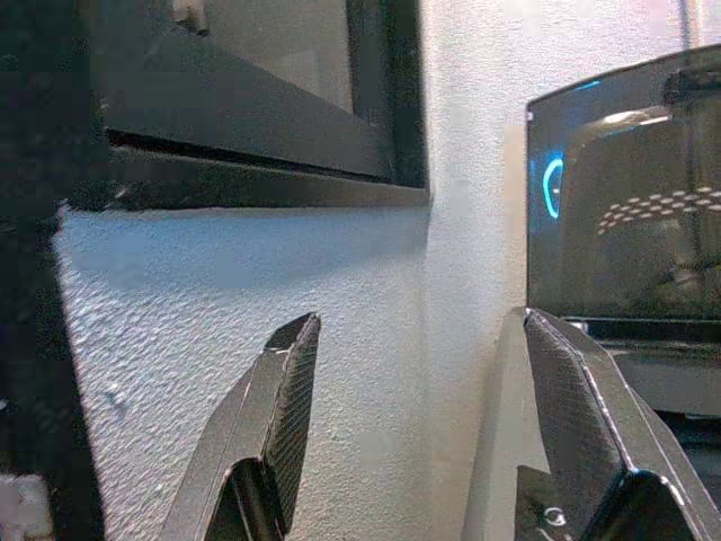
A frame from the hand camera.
**Question:** Can you tell how far the rough grey plastered wall @ column 339, row 317 is from the camera?
**Answer:** Approx. 437 mm

**Question:** camera to the spot at pixel column 410, row 402 distance pls
**Answer:** Approx. 630 mm

**Question:** depth of the spot at pixel column 423, row 191 relative to the spot at pixel column 172, row 73, how much more
**Answer:** Approx. 416 mm

**Question:** Does the gap between the lens and the spot at pixel column 238, row 495 exceed 98 mm? Yes or no?
**Answer:** No

**Question:** am i right that the spot at pixel column 90, row 263 is further from camera than the spot at pixel column 295, row 416
Yes or no?
**Answer:** Yes

**Question:** Distance between the rough grey plastered wall @ column 339, row 317 and the spot at pixel column 90, row 263 please
**Answer:** Approx. 266 mm

**Question:** How far back from the lens is the spot at pixel column 237, row 434?
**Answer:** Approx. 73 mm

